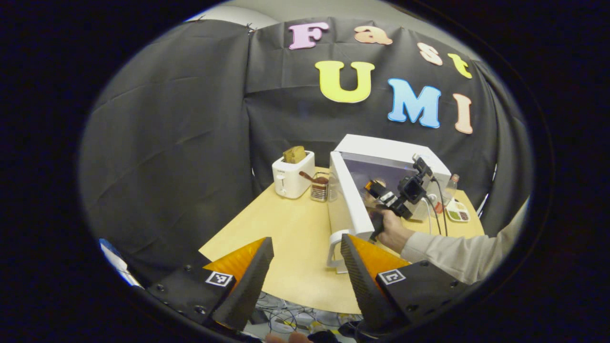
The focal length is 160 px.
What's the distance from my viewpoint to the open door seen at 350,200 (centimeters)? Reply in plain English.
The range from the camera to the open door seen at 350,200 is 29.0 cm.

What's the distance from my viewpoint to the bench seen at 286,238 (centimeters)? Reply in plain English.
The range from the camera to the bench seen at 286,238 is 47.9 cm.

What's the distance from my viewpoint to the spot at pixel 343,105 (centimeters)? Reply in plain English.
The range from the camera to the spot at pixel 343,105 is 81.7 cm.

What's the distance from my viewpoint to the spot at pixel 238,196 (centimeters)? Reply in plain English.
The range from the camera to the spot at pixel 238,196 is 100.0 cm.

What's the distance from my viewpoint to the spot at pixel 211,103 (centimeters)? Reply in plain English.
The range from the camera to the spot at pixel 211,103 is 67.1 cm.

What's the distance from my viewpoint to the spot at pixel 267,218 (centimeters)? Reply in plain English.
The range from the camera to the spot at pixel 267,218 is 56.9 cm.

